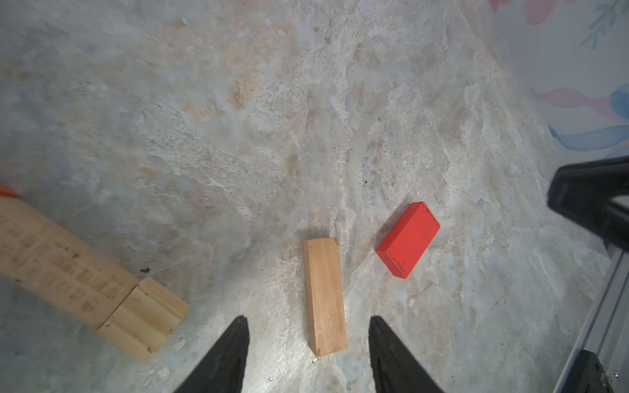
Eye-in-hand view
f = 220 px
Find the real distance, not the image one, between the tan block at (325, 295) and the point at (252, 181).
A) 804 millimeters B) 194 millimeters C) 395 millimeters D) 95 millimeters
D) 95 millimeters
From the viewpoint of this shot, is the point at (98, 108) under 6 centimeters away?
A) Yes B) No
B) No
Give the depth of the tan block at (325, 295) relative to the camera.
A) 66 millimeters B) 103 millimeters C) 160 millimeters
C) 160 millimeters
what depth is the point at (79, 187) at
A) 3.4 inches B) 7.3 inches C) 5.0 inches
C) 5.0 inches
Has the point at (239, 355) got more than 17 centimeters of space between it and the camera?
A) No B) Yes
A) No
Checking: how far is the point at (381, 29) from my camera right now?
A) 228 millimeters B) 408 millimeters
A) 228 millimeters
